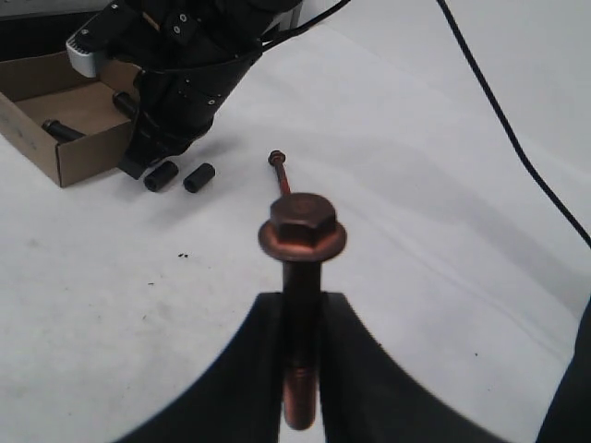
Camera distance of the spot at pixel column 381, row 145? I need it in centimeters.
61 cm.
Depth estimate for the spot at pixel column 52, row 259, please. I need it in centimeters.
36 cm.
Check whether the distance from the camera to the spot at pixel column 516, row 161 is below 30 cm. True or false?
False.
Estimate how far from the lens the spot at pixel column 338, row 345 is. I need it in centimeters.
9 cm.
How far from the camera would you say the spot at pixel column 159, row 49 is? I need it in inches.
13 in.
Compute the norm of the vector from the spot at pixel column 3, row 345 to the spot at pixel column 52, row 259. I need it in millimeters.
75 mm.
